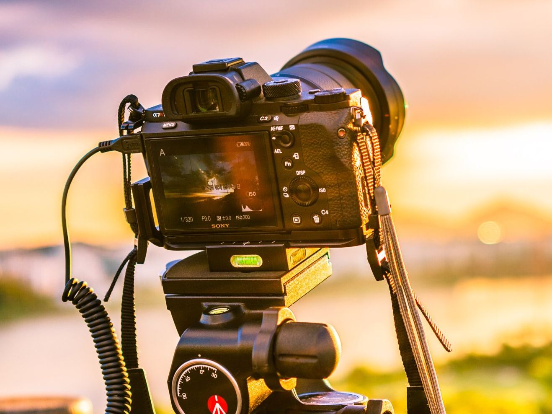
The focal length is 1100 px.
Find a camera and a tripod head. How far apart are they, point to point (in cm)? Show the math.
Camera: pixel (268, 150), depth ~ 59.3 cm
Tripod head: pixel (285, 397), depth ~ 61.4 cm
Difference across the image ~ 13.6 cm
Depth difference = 61.4 - 59.3 = 2.1 cm
Straight-line distance = sqrt(difference across the image**2 + depth difference**2) = sqrt(13.6**2 + 2.1**2) = 13.8 cm
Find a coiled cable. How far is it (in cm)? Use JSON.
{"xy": [97, 327], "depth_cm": 60.2}
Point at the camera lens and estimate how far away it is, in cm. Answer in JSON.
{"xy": [358, 76], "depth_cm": 67.9}
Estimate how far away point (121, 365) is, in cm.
60.5
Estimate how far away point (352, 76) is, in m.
0.68
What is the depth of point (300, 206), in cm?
59.8
